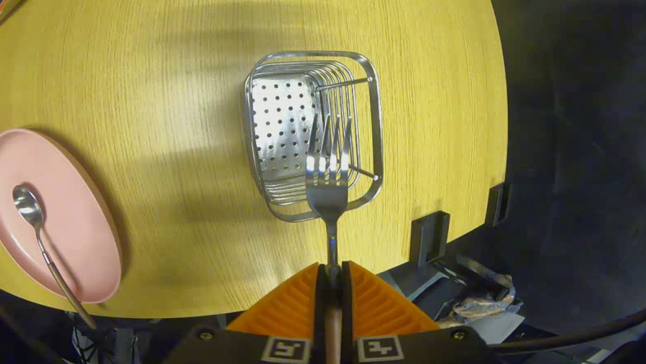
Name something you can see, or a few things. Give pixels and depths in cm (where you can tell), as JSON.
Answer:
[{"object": "pink plate", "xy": [75, 241]}, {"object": "wire cutlery holder", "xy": [281, 126]}, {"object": "metal fork", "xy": [328, 180]}, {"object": "spoon", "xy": [35, 218]}, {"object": "wooden table", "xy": [174, 36], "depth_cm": 17.7}]

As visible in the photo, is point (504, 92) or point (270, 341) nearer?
point (270, 341)

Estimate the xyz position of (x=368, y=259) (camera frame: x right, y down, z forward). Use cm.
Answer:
(5.8, 11.6, 33.3)

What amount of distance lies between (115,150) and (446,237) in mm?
425

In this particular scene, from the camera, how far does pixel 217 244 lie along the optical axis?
0.248 metres

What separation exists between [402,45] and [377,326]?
1.003 ft

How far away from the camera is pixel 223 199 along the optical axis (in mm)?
238

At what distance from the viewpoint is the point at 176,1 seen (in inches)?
6.48

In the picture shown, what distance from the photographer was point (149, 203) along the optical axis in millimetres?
210

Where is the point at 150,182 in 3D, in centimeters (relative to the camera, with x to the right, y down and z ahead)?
(-15.4, 0.3, 20.6)

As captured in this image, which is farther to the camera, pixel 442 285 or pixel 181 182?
pixel 442 285

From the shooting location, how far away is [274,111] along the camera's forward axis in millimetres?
224

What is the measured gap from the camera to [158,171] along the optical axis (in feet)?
0.678

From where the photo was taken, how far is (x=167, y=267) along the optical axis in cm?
23.3

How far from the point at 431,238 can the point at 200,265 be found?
0.977ft

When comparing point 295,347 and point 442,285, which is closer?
point 295,347

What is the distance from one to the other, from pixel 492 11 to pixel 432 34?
0.660 feet

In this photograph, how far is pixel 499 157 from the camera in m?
0.398
